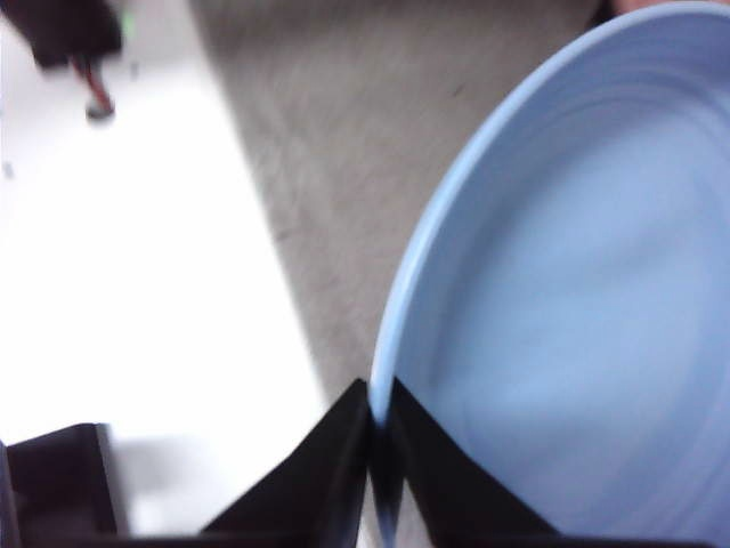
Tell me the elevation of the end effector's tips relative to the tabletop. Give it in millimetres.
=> The drop is 182 mm.
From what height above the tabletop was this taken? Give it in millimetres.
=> The camera is at 309 mm.
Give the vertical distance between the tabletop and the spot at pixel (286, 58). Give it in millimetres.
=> Its height is 0 mm.
